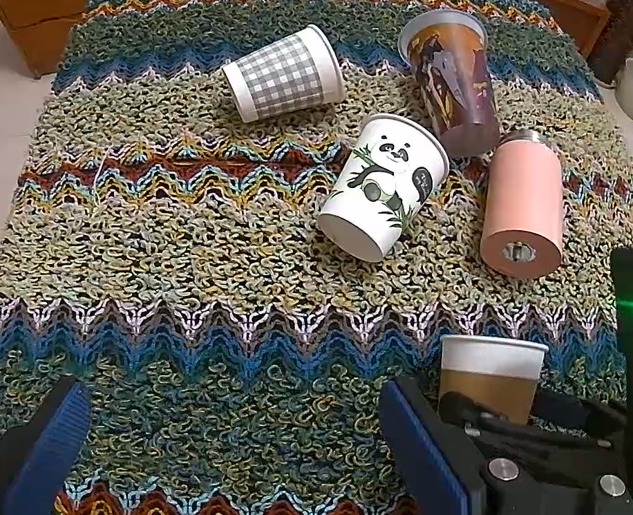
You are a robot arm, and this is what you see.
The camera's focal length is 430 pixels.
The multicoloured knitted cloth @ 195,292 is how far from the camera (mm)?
It's roughly 290 mm from the lens.
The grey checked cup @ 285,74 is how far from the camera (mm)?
It's roughly 308 mm from the lens.
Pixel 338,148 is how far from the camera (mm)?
It's roughly 343 mm from the lens.
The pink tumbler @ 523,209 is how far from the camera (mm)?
It's roughly 272 mm from the lens.
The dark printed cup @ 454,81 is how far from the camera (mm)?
It's roughly 315 mm from the lens.
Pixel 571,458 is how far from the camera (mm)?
It's roughly 131 mm from the lens.
